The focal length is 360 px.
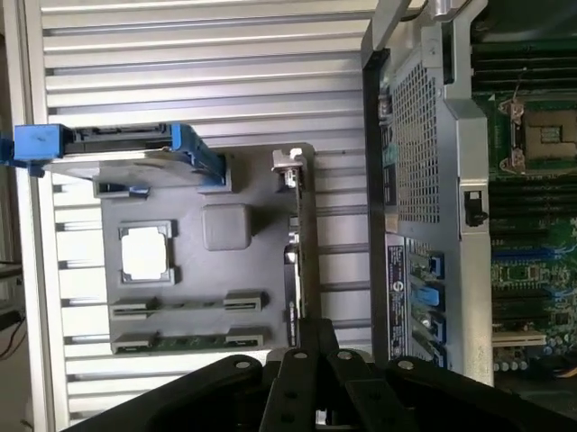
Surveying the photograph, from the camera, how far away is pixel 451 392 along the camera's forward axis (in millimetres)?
88

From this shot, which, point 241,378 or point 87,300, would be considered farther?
point 87,300

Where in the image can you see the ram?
(186, 342)

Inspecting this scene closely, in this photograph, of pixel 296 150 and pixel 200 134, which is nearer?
pixel 296 150

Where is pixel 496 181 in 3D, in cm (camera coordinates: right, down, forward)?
(20.4, -3.8, 34.4)

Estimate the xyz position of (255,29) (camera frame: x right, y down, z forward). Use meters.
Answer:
(-0.034, -0.199, 0.367)

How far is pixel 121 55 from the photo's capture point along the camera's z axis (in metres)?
0.367

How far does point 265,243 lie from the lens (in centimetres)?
35.7

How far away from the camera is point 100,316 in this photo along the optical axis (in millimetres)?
368

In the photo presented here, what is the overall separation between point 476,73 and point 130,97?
348 millimetres

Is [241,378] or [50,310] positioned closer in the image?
[241,378]

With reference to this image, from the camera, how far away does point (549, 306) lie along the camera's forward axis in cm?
34.9

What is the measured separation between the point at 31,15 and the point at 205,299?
0.343 meters

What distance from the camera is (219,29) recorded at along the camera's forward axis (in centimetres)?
36.8

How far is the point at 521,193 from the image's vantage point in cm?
34.5

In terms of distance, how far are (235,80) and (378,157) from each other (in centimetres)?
16.7

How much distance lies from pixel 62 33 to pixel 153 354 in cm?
34.2

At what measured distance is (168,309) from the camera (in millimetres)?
349
